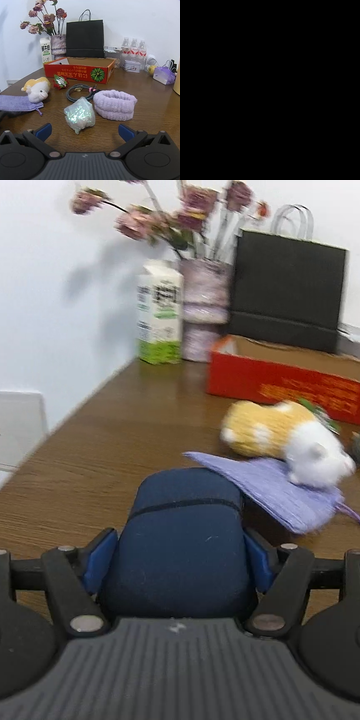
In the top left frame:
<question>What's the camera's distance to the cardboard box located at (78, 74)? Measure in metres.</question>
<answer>0.437 m.</answer>
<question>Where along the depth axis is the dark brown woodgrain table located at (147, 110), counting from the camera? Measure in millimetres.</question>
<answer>257 mm.</answer>
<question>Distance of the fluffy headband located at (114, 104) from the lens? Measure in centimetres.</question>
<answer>20.9 cm.</answer>
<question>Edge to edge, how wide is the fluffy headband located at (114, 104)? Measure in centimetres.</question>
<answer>9.3 cm.</answer>
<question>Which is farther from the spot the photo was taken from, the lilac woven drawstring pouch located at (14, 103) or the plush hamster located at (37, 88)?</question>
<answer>The plush hamster.</answer>
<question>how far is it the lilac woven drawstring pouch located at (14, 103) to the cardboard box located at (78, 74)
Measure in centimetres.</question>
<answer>28.6 cm.</answer>
